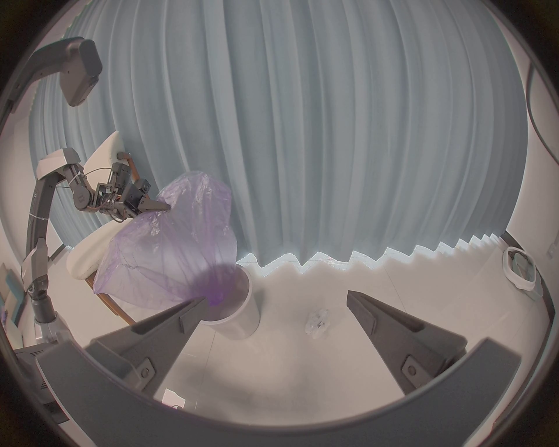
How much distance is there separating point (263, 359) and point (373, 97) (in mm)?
978

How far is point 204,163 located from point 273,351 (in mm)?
749

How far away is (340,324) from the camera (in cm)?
50.1

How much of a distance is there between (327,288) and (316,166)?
1.752ft

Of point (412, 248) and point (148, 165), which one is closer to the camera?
point (148, 165)

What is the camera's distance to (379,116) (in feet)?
1.271

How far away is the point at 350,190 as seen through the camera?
519mm

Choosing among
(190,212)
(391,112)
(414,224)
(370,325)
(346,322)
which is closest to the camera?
(370,325)

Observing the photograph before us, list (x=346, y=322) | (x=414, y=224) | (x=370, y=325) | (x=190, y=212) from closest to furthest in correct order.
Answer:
(x=370, y=325), (x=190, y=212), (x=346, y=322), (x=414, y=224)

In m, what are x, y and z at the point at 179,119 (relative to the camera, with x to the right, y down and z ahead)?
(-0.348, -0.368, 0.404)

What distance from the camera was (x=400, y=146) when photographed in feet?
1.399

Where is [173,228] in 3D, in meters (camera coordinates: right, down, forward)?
(-0.217, 0.007, 0.276)

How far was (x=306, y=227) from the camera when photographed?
625 millimetres

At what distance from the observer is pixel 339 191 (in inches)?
21.73

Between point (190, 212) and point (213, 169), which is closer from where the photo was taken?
point (190, 212)

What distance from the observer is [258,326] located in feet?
1.765

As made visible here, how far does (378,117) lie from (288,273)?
2.544ft

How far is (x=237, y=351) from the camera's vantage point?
0.452m

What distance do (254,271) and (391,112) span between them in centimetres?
92.9

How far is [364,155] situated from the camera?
44.5 centimetres

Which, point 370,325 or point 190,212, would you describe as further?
point 190,212

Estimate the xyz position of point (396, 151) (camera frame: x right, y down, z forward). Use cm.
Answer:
(43.3, -26.9, 43.6)

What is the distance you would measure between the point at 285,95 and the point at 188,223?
0.487m
